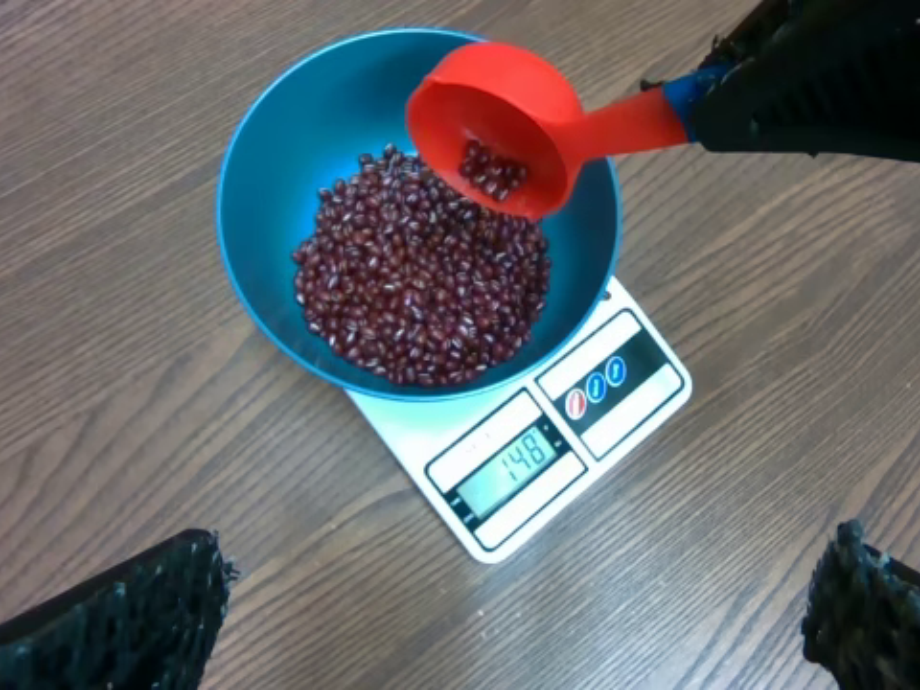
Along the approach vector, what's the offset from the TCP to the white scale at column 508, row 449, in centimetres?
about 19.6 cm

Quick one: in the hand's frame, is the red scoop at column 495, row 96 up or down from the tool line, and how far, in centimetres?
5.6 cm up

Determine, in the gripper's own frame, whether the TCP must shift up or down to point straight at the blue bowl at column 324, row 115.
up

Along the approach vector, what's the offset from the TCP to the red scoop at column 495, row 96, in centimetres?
about 14.8 cm

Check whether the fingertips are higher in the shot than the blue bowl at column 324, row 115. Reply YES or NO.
NO

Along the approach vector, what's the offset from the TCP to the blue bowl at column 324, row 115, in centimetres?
about 24.0 cm

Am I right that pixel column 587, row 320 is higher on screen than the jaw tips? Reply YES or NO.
YES

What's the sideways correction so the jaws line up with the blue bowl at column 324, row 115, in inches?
3.8 in left

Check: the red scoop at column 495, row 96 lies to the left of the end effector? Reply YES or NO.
YES

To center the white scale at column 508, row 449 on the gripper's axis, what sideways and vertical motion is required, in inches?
0.4 in left, 4.6 in down

